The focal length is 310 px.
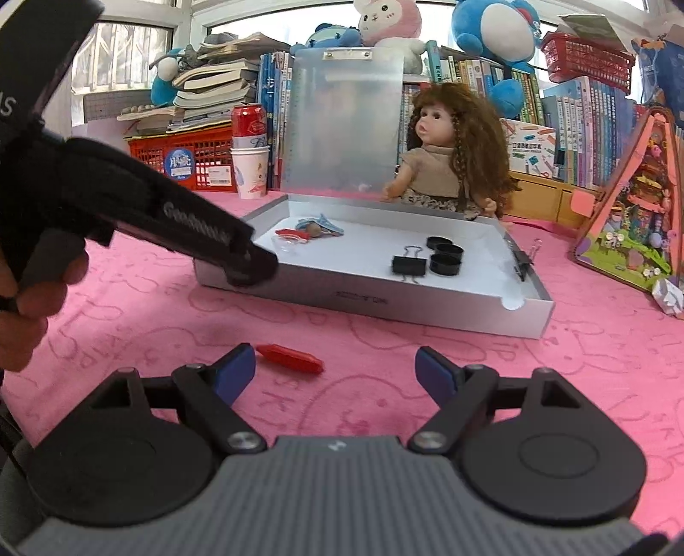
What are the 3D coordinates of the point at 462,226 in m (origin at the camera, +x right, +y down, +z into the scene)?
(0.170, -0.062, 0.408)

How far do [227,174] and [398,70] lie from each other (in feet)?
1.35

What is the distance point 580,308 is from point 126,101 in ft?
3.37

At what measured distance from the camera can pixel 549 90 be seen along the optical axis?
488 millimetres

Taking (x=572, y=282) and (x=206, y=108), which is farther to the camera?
(x=206, y=108)

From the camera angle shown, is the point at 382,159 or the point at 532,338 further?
the point at 382,159

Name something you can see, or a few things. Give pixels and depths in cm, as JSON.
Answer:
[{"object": "pink tabletop", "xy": [470, 353], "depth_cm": 20.4}, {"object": "binder clip", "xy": [409, 265], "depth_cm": 29.8}]

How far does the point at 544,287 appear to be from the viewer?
221mm

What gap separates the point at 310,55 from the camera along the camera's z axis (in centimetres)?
53.6

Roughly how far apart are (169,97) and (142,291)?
63.7 cm

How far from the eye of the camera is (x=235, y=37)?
0.65 meters

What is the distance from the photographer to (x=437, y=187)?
1.526 feet

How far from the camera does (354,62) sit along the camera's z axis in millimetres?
522

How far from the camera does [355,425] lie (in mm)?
153

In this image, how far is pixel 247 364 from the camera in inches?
4.61

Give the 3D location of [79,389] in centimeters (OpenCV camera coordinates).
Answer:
(-16.8, 7.6, 14.5)

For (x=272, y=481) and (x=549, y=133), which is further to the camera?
(x=549, y=133)

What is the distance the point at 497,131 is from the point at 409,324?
1.091ft
